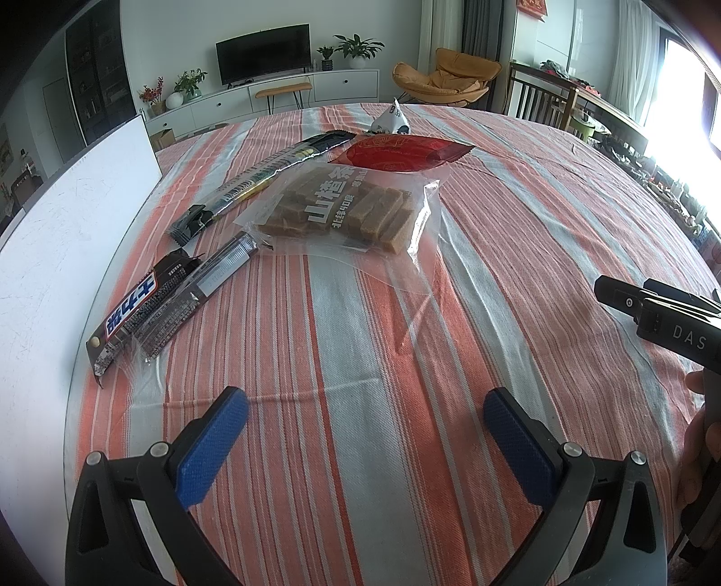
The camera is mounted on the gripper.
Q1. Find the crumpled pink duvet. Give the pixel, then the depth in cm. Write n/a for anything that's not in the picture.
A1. n/a

Q2. How far is it from pixel (314, 335) over to the bench near (280, 90)? Write n/a for anything that's not in the picture.
A2. 261.0 cm

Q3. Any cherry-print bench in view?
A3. nope

